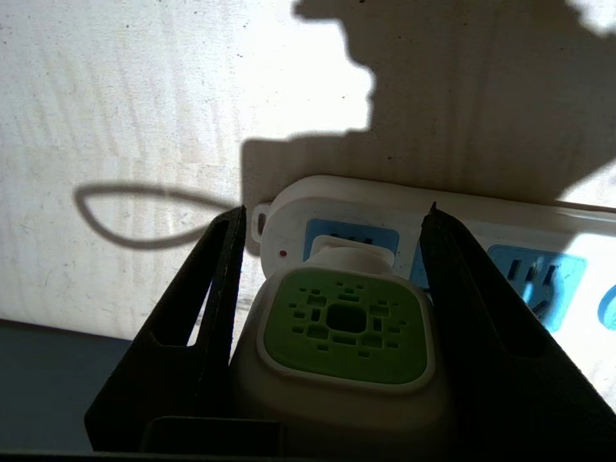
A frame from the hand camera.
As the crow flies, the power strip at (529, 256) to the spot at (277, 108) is 11.3 cm.
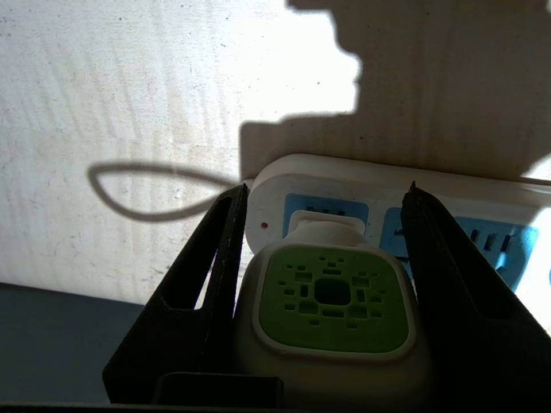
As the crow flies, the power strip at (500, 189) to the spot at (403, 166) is 4.1 cm.
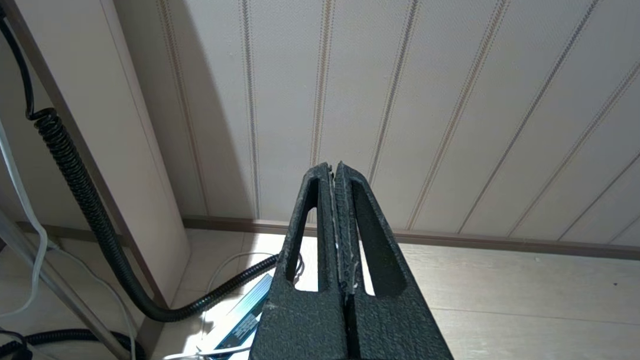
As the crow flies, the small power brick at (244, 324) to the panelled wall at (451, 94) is 61.0 cm.
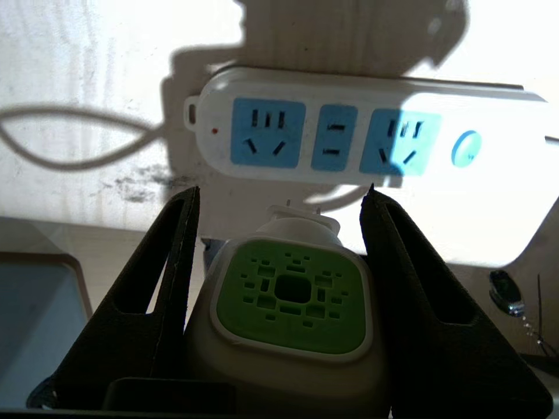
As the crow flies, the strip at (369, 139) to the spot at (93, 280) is 127.4 cm.
